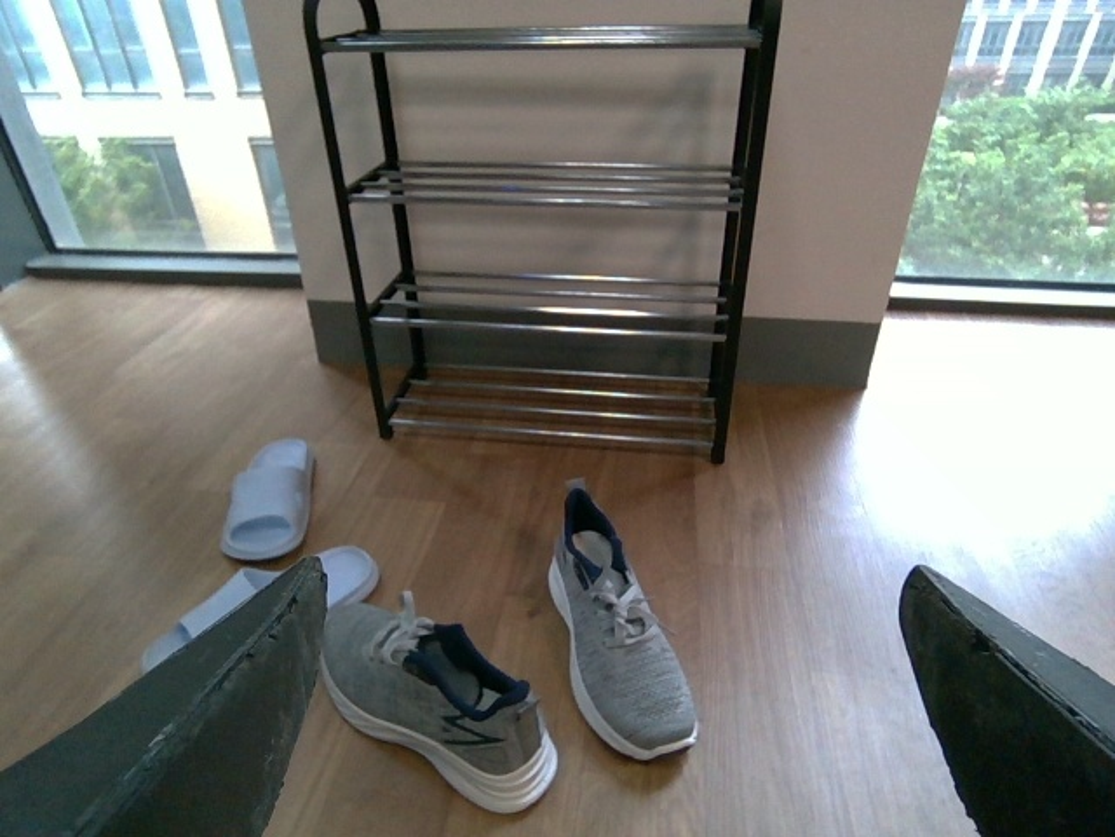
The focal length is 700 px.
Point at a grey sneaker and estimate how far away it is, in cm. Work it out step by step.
Pixel: (633, 696)
Edges: (563, 537), (659, 754)
Span in pixels = √((659 − 563)² + (754 − 537)²) = 237 px
True span ≈ 22.0 cm
Depth = focal length × true span ÷ span in pixels = 700 × 22.0 ÷ 237 = 65.0 cm
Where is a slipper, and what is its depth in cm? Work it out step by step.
Pixel: (269, 510)
Edges: (233, 493), (308, 505)
Span in pixels = √((308 − 233)² + (505 − 493)²) = 76 px
True span ≈ 9.4 cm
Depth = focal length × true span ÷ span in pixels = 700 × 9.4 ÷ 76 = 86.6 cm
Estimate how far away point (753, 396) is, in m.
1.120
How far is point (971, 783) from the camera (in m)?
0.084
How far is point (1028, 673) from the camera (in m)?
0.075
